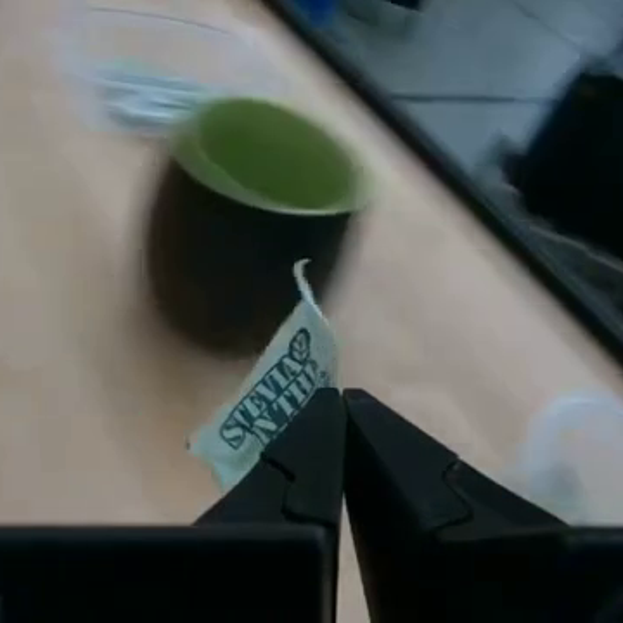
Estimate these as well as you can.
> How broad is the mug at [258, 199], in inches? No need to be exact. Number only.
3
> Identify whichever of the pale green packet at [293, 371] and the mug at [258, 199] lies farther from the camera.
mug
> If you stretched a string from the pale green packet at [293, 371] straight to the mug at [258, 199], how long would it be, in inches? No need to be exact. Number only.
4
> How big is the mug at [258, 199] along its longest side, in inches? No need to be exact. Number only.
5
